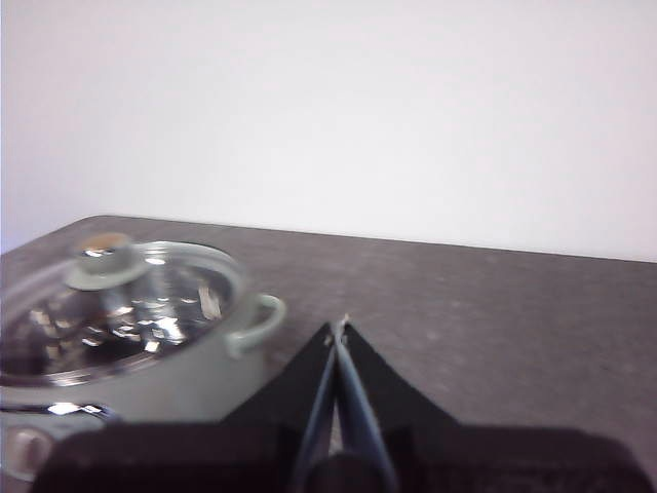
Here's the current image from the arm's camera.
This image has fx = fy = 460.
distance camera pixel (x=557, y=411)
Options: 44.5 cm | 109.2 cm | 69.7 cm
44.5 cm

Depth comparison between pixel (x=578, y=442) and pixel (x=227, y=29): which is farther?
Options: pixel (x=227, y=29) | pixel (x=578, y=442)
pixel (x=227, y=29)

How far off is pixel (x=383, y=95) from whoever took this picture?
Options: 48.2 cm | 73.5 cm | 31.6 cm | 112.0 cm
73.5 cm

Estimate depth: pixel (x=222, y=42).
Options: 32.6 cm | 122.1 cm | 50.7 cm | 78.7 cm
78.7 cm

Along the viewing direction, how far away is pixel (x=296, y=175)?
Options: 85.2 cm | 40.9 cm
85.2 cm

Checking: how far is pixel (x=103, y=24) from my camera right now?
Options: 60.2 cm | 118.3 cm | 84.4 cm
84.4 cm

